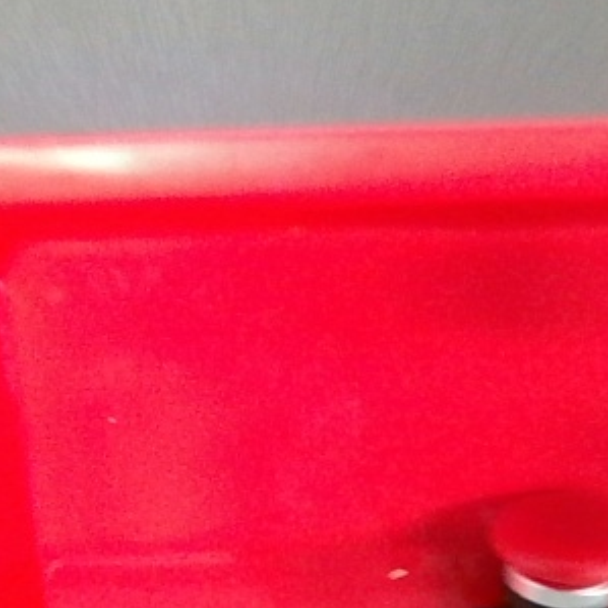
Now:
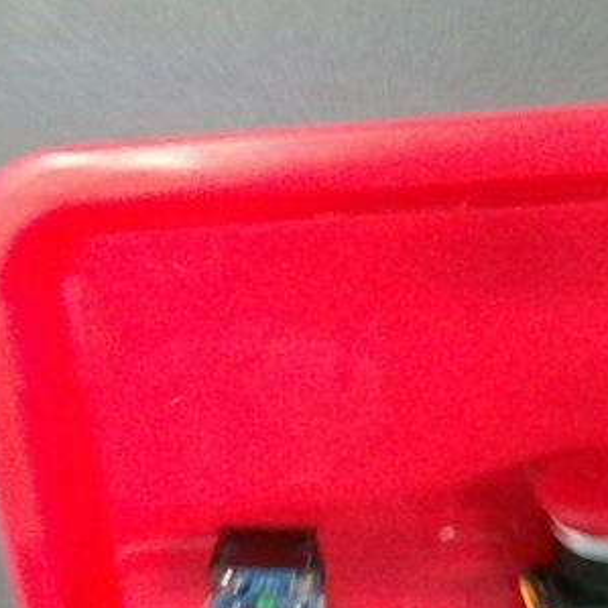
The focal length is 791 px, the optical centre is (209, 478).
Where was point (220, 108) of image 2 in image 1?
[166, 108]
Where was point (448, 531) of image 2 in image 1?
[403, 571]
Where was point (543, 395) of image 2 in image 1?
[506, 431]
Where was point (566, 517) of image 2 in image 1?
[520, 565]
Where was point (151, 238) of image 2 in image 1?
[89, 246]
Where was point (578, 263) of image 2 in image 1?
[547, 292]
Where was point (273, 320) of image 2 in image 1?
[219, 339]
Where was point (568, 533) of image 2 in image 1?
[522, 581]
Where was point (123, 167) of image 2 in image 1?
[54, 167]
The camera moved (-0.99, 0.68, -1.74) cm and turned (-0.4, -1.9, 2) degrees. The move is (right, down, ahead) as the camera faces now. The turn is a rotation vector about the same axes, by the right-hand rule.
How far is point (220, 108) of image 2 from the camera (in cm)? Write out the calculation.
Match in image 1: (166, 108)
Lens distortion: small
With the camera's turn undone = (166, 108) rotated by (0.4, 1.9, -2) degrees = (179, 103)
Disparity in x = 179 - 220 = -41 px
Pixels from centre = 179 - 209 = -30 px
Depth = (focal length * move right - pixels from centre * move ahead) / disparity = (791 * (-0.99) - (-30) * (-1.74)) / (-41) = (-783.09 - 52.2) / (-41) = -835.29 / (-41) = 20.4 cm
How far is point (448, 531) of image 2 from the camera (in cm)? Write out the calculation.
Match in image 1: (403, 571)
Lens distortion: small
With the camera's turn undone = (403, 571) rotated by (0.4, 1.9, -2) degrees = (434, 559)
Disparity in y = 559 - 531 = 28 px
Pixels from centre = 559 - 478 = 81 px
Depth = (focal length * move down - pixels from centre * move ahead) / disparity = (791 * 0.68 - 81 * (-1.74)) / 28 = (537.88 - (-140.94)) / 28 = 678.82 / 28 = 24.2 cm
